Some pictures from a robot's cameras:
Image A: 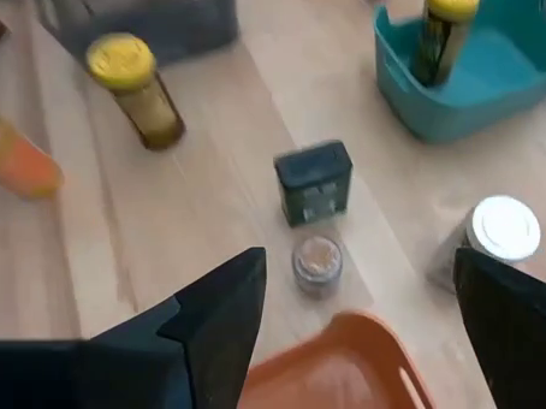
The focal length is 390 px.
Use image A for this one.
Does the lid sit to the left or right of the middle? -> Left.
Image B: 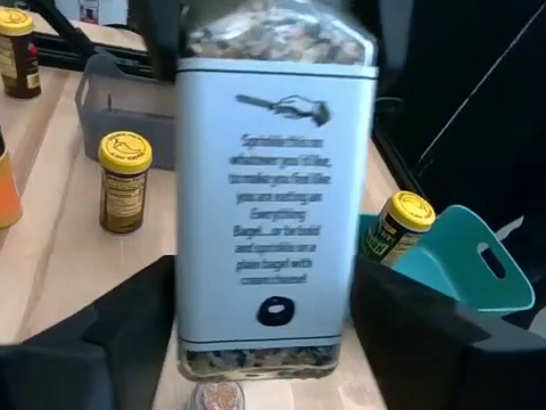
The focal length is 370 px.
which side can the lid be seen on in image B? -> Left.
